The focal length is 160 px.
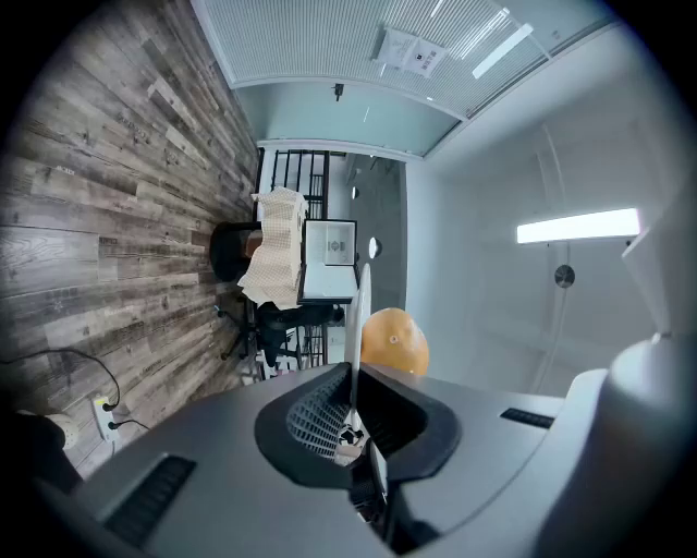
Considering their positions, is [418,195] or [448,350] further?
[448,350]

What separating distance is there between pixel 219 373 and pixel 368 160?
4620 millimetres

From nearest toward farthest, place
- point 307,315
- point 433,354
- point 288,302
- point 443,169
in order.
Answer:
point 288,302
point 307,315
point 443,169
point 433,354

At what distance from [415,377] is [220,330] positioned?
1666mm

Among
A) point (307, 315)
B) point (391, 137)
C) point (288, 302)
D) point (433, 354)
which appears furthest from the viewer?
point (433, 354)

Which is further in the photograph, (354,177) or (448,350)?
(354,177)

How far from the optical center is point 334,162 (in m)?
3.416

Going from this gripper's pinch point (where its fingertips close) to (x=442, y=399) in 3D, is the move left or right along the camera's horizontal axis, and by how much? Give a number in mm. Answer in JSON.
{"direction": "right", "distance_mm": 31}

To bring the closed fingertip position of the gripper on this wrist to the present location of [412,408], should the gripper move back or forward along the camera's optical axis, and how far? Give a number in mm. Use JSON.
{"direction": "back", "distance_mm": 52}

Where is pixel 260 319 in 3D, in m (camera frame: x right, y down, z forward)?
(-0.776, 0.336, 1.284)

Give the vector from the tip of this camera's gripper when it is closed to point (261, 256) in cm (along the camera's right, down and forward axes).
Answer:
(-55.8, -20.1, 82.1)

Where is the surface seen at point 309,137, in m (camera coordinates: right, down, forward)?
(-0.546, -1.874, 1.720)

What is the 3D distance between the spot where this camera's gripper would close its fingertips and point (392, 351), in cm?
3.0

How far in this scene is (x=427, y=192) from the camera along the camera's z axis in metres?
2.302

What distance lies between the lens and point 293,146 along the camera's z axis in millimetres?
1796

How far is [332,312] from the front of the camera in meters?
1.373

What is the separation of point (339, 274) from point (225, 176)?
1.417m

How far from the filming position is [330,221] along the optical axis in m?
1.380

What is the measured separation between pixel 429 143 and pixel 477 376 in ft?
12.420

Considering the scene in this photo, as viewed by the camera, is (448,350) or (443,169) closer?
(443,169)

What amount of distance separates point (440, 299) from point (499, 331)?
112.3 centimetres

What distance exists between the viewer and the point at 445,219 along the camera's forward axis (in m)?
2.418

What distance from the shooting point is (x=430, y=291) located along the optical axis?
244.2 centimetres

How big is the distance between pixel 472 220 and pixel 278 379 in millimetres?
3497

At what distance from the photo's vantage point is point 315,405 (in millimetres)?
70

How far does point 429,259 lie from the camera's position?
7.856ft

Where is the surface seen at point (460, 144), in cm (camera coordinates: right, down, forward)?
(138.2, -174.1, 150.6)
